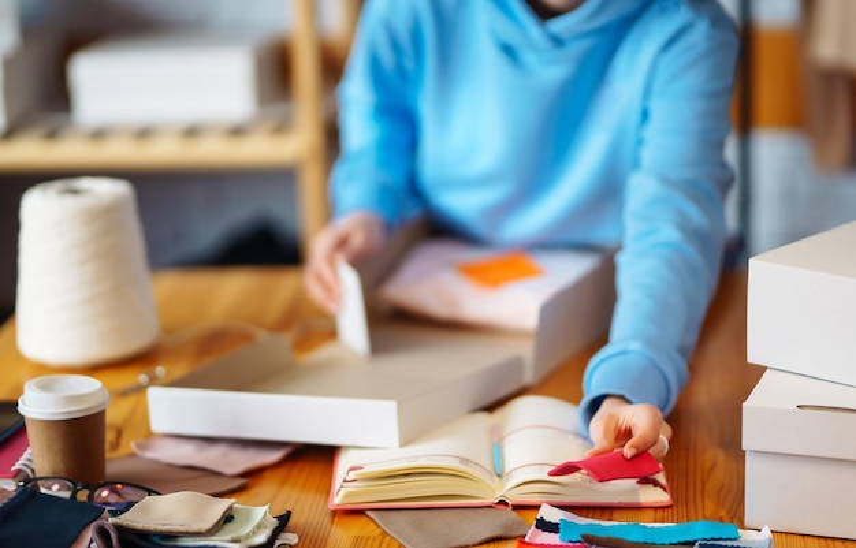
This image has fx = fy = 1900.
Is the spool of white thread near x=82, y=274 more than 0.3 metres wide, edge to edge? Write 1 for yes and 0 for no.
0
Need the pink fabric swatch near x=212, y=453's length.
Around 0.15 metres, longest side.
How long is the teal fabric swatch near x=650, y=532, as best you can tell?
Looks like 0.14 metres.
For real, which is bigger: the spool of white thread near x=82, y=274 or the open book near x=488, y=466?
Larger one: the open book.
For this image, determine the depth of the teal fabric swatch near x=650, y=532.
That's 1.54 metres.
